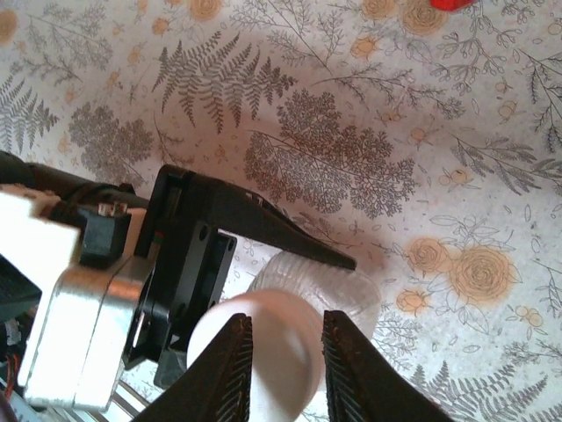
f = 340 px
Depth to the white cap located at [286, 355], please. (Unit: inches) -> 3.7 inches.
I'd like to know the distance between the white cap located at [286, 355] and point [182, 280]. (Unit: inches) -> 3.2 inches.
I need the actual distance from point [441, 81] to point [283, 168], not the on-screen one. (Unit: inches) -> 5.9 inches.
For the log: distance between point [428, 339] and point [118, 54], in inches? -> 16.6 inches.
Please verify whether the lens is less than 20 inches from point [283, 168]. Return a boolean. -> True
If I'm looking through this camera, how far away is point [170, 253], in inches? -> 6.3 inches.
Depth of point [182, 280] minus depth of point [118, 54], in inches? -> -8.5 inches.
